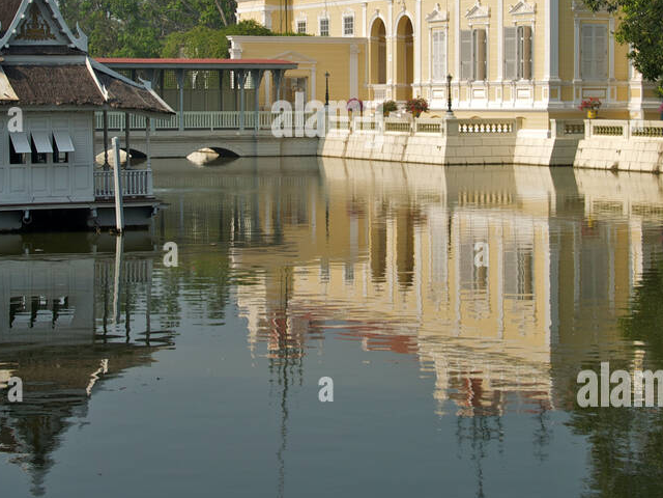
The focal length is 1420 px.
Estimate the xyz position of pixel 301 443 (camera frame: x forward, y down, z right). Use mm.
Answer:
(12859, 1739, -265)

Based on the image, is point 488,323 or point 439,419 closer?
point 439,419

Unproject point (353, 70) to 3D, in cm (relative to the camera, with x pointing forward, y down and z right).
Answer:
(7608, -962, 120)

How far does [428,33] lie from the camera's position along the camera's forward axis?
6885cm

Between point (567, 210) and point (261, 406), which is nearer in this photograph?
point (261, 406)

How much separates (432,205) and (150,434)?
2462 centimetres

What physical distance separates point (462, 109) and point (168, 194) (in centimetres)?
2499

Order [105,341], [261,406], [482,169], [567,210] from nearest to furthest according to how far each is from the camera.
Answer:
[261,406] < [105,341] < [567,210] < [482,169]

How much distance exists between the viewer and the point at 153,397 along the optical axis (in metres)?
14.7

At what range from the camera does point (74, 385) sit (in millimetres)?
15262

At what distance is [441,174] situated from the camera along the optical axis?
5069 cm

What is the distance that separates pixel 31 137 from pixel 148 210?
9.84ft

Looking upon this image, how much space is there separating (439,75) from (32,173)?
40.5 metres

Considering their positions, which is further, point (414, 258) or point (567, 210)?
point (567, 210)

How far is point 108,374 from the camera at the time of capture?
1585 cm

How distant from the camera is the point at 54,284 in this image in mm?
22414

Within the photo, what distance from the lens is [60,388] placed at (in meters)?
15.1

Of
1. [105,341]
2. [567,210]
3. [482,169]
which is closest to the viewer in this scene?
[105,341]

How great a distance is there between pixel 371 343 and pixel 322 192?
2536 centimetres

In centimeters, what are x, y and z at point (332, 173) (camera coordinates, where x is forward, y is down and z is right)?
(5230, -277, 2)

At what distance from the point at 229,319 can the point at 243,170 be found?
116ft

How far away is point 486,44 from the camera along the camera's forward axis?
63728 millimetres

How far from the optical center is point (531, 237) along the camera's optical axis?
2918cm
